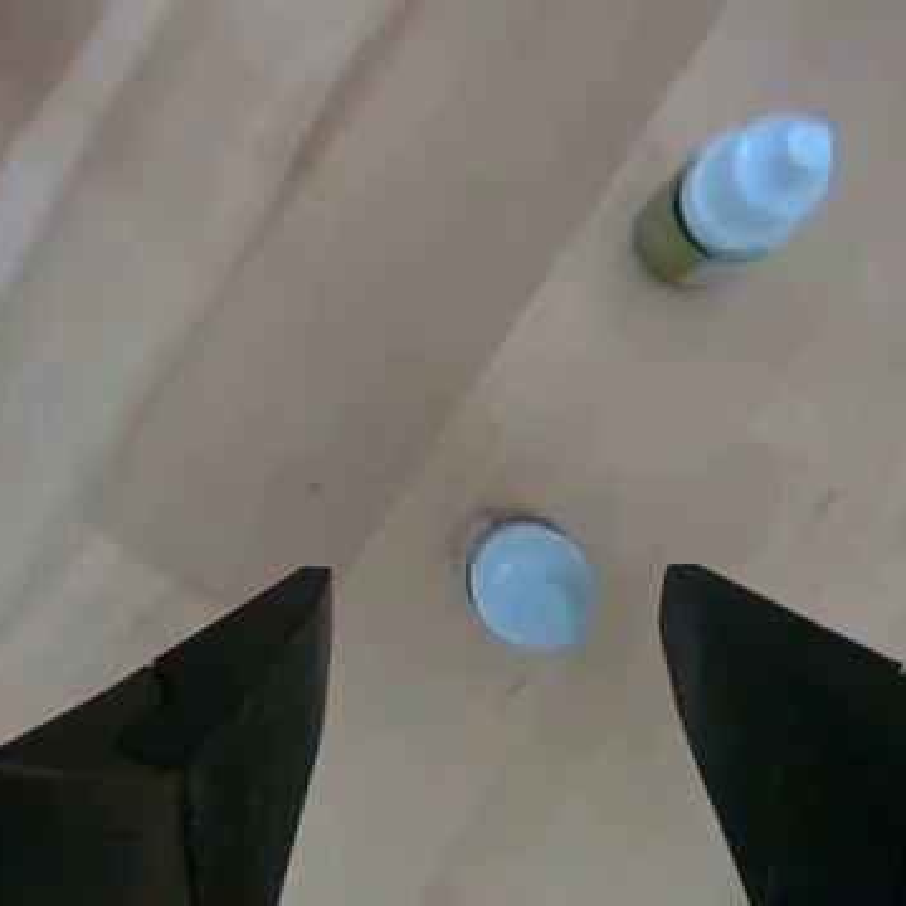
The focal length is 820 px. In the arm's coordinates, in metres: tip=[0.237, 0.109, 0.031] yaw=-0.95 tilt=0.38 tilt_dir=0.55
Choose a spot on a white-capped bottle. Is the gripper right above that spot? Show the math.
White-capped bottle: at (527, 582)
Spot straight below the gripper: (498, 592)
Offset right in the picture ≈ 0.004 m
Offset up in the picture ≈ 0.001 m
Picture right, in the arm's axes = (cos(yaw), sin(yaw)) = (cos(-0.95), sin(-0.95)) = (0.582, -0.813)
Picture up, in the arm's axes = (-sin(yaw), cos(yaw)) = (0.813, 0.582)
Move = offset right * picture right + offset up * picture up = 0.004 * (0.582, -0.813) + 0.001 * (0.813, 0.582) = (0.003, -0.003) m
Goal = tip + move = (0.237, 0.109) + (0.003, -0.003) = (0.240, 0.106) m
Distance to move = sqrt(0.003^2 + (-0.003)^2) = 0.004 m
Lined up (within 0.02 m)? 0.004 < 0.02, so yes
